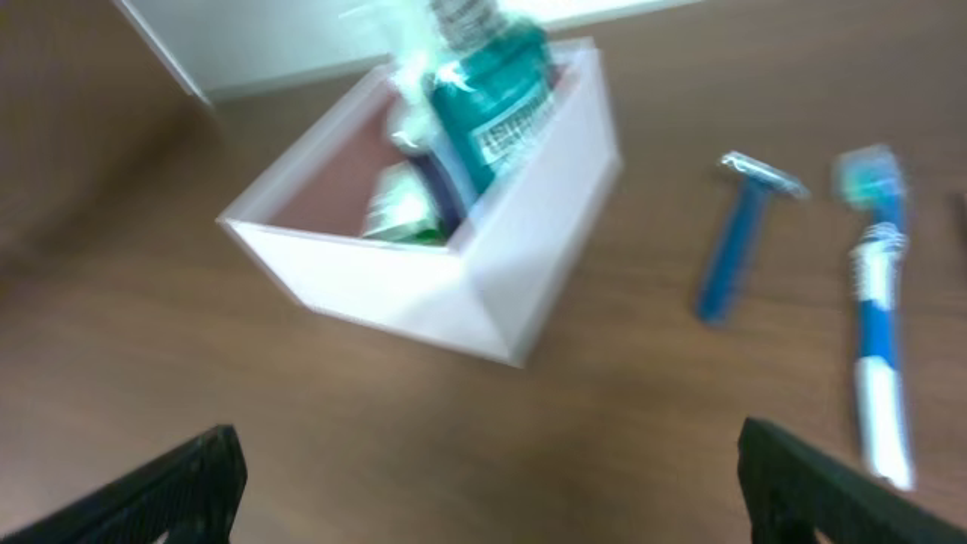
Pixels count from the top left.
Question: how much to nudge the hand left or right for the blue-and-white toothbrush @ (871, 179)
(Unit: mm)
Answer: Looks like 220mm to the right.

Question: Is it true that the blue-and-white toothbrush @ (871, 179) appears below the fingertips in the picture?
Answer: No.

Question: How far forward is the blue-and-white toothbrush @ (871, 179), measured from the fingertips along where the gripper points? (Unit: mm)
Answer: About 200mm.

